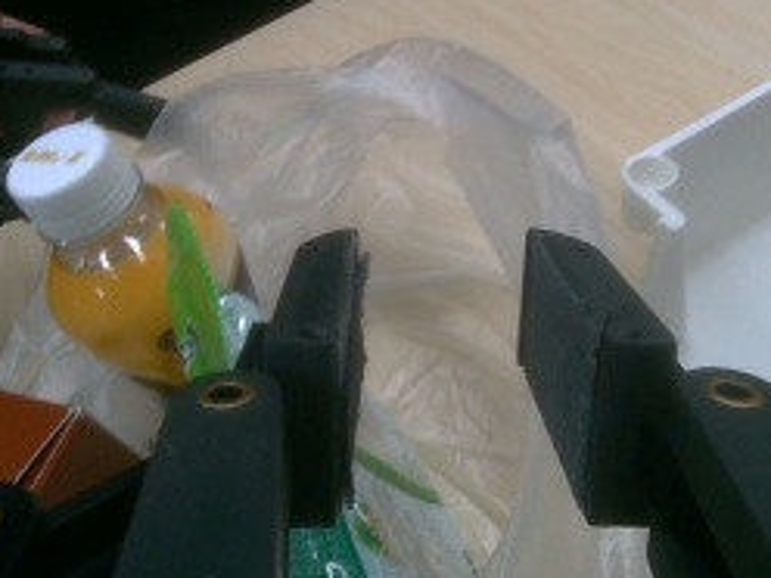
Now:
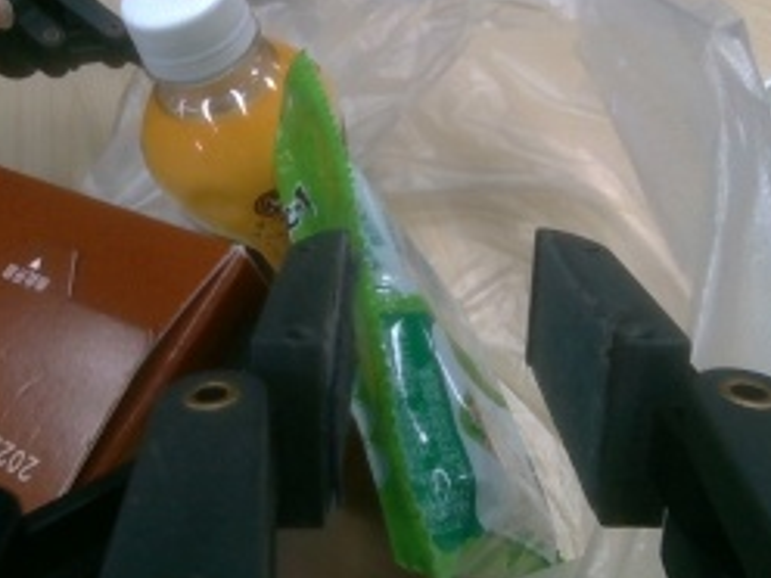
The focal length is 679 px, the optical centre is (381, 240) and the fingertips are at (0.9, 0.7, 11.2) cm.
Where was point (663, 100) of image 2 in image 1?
[511, 200]
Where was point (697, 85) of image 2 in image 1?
[528, 187]
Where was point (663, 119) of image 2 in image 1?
[514, 217]
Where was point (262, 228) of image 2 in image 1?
[171, 363]
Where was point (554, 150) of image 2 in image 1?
[464, 243]
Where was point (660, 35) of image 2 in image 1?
[501, 142]
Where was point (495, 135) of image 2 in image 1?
[406, 236]
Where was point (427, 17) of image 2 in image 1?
[321, 140]
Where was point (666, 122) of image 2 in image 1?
[516, 220]
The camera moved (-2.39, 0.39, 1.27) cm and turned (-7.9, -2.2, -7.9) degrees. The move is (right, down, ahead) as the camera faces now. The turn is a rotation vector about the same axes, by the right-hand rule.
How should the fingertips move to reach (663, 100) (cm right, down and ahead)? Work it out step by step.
In image 1: (511, 200)
Lens distortion: small
Without the rotation = (511, 200) rotated by (7.9, 2.2, 7.9) degrees = (551, 125)
Disparity in x = 551 − 663 = -112 px
Pixels from centre = 551 − 381 = 170 px
Depth = (focal length × move right − pixels from centre × move ahead) / disparity = (679 × (-2.39) − 170 × 1.27) / (-112) = (-1622.81 − 215.9) / (-112) = -1838.71 / (-112) = 16.4 cm
Right of the camera = (x − centre x) × depth / focal length = (663 − 381) × 16.4 / 679 = 6.8 cm
Down from the camera = (y − centre y) × depth / focal length = (100 − 240) × 16.4 / 679 = -3.4 cm
From the fingertips = (right, down, depth) − fingertips = (6.8, -3.4, 16.4) − (0.9, 0.7, 11.2) = (5.9, -4.1, 5.2) cm
Between the fingers? no
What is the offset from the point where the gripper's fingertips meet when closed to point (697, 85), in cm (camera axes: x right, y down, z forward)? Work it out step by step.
In image 1: (528, 187)
Lens distortion: small
Without the rotation = (528, 187) rotated by (7.9, 2.2, 7.9) degrees = (571, 114)
Disparity in x = 571 − 697 = -126 px
Pixels from centre = 571 − 381 = 190 px
Depth = (focal length × move right − pixels from centre × move ahead) / disparity = (679 × (-2.39) − 190 × 1.27) / (-126) = (-1622.81 − 241.3) / (-126) = -1864.11 / (-126) = 14.8 cm
Right of the camera = (x − centre x) × depth / focal length = (697 − 381) × 14.8 / 679 = 6.9 cm
Down from the camera = (y − centre y) × depth / focal length = (85 − 240) × 14.8 / 679 = -3.4 cm
From the fingertips = (right, down, depth) − fingertips = (6.9, -3.4, 14.8) − (0.9, 0.7, 11.2) = (6.0, -4.1, 3.6) cm
Between the fingers? no
